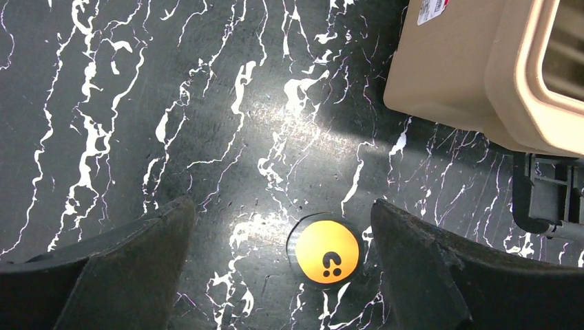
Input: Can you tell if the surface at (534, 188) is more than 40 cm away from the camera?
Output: No.
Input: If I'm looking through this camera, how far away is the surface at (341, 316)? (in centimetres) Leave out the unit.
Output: 33.4
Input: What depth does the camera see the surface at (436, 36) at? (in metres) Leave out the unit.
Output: 0.232
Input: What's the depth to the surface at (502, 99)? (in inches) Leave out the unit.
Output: 5.9
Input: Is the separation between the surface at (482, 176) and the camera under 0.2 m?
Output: No.
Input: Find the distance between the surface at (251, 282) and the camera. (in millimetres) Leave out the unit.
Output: 308
